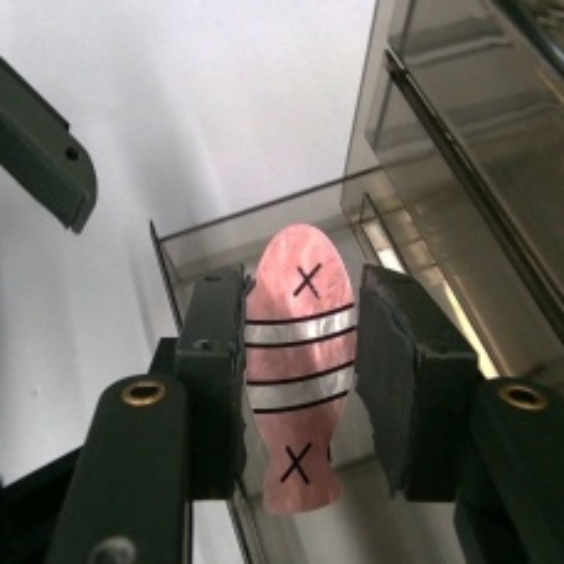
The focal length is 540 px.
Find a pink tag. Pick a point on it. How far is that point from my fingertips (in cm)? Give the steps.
Where the fingertips would meet: pixel (290, 299), depth ≈ 11.2 cm
Pink tag: pixel (301, 311), depth ≈ 9.2 cm
Ahead = object depth - fingertip depth = 9.2 - 11.2 = -2.0 cm
Right of the fingertips ≈ 0.0 cm
Down from the fingertips ≈ 0.1 cm
Straight-line distance = sqrt(ahead^2 + right^2 + down^2) = sqrt((-2.0)^2 + 0.0^2 + 0.1^2) = 2.0 cm
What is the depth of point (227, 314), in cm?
7.9
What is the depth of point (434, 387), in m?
0.07
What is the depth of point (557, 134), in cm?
8.9
